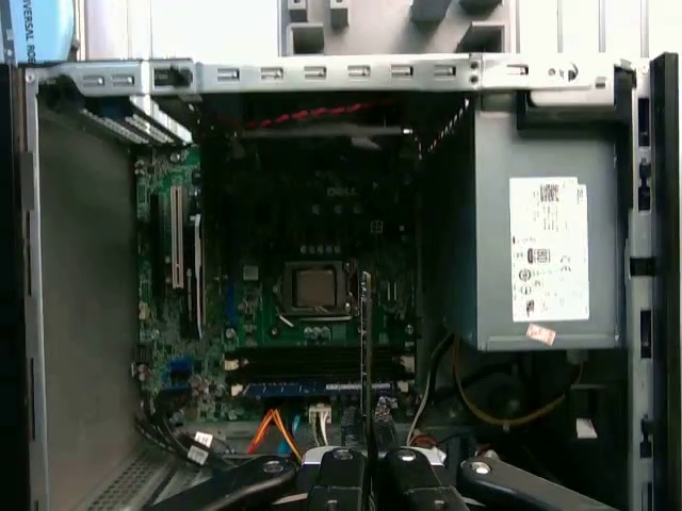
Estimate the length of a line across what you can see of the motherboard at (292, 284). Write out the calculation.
True size ≈ 24.4 cm
Edges: (139, 284), (417, 284)
Size in pixels = 417 − 139 = 278 px
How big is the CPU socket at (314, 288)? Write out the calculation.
True size ≈ 5.4 cm
Edges: (282, 288), (345, 288)
Size in pixels = 345 − 282 = 63 px
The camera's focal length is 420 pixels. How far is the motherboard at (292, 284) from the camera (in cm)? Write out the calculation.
Distance = focal length × true size ÷ size in pixels = 420 × 24.4 ÷ 278 = 36.9 cm
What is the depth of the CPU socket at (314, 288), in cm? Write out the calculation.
Distance = focal length × true size ÷ size in pixels = 420 × 5.4 ÷ 63 = 36.0 cm
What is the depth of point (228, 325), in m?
0.371
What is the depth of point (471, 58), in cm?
21.4
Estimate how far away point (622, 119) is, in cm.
22.0
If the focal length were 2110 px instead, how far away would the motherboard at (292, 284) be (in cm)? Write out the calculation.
Distance = focal length × true size ÷ size in pixels = 2110 × 24.4 ÷ 278 = 185.2 cm
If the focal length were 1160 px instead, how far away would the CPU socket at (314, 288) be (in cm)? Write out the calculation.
Distance = focal length × true size ÷ size in pixels = 1160 × 5.4 ÷ 63 = 99.4 cm
